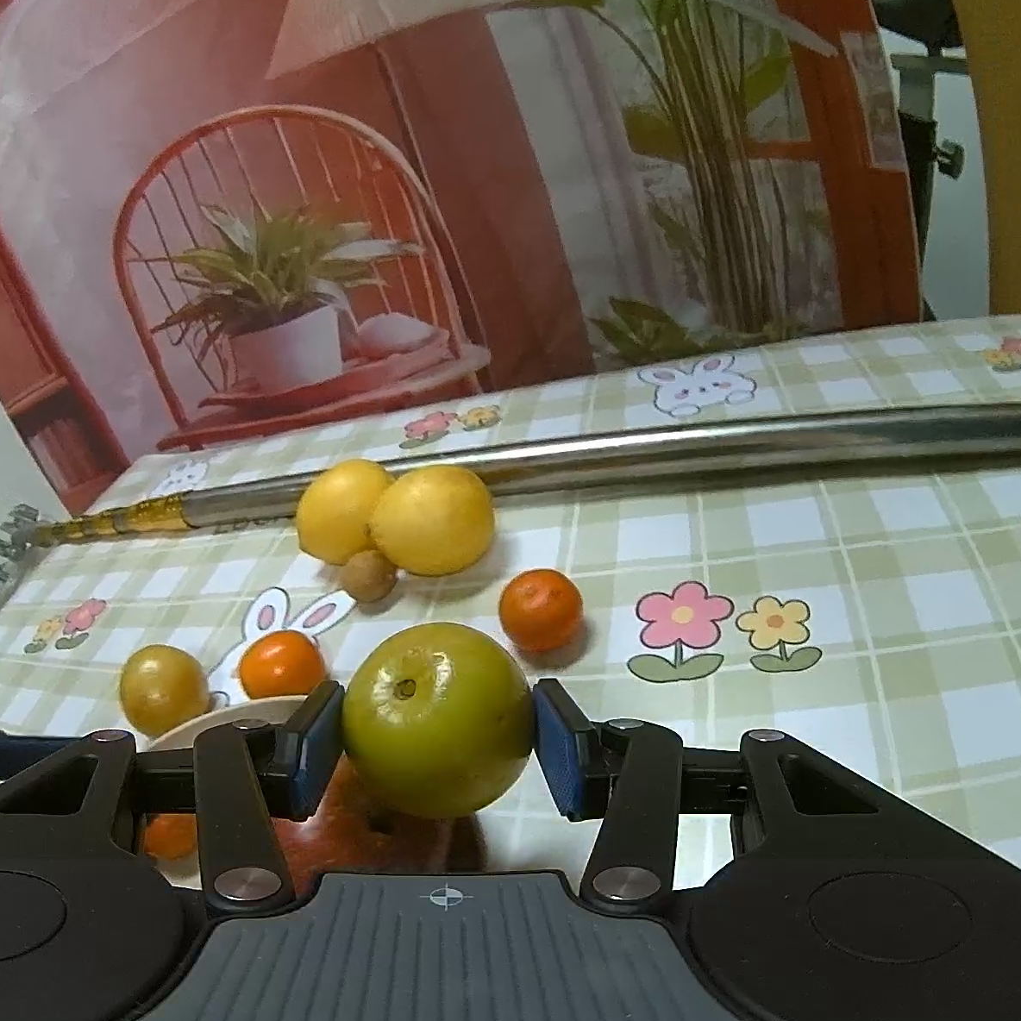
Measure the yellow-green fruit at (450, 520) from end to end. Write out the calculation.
Actual size ≈ 6.0 cm
Edge pixels: (371, 520), (494, 520)
Size in the image = 494 - 371 = 123 px
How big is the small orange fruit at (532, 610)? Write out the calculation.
Actual size ≈ 3.4 cm
Edge pixels: (498, 612), (581, 608)
Size in the image = √((581 - 498)² + (612 - 608)²) = 83 px
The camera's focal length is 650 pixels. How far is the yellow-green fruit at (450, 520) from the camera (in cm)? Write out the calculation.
Distance from the camera = focal length × actual size / size in the image = 650 × 6.0 / 123 = 31.7 cm
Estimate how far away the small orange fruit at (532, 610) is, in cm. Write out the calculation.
Distance from the camera = focal length × actual size / size in the image = 650 × 3.4 / 83 = 26.6 cm
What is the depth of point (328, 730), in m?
0.124
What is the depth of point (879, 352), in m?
0.360
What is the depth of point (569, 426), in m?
0.414
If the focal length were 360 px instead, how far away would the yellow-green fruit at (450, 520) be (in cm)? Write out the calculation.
Distance from the camera = focal length × actual size / size in the image = 360 × 6.0 / 123 = 17.6 cm
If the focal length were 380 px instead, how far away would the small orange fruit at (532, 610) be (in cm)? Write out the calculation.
Distance from the camera = focal length × actual size / size in the image = 380 × 3.4 / 83 = 15.6 cm
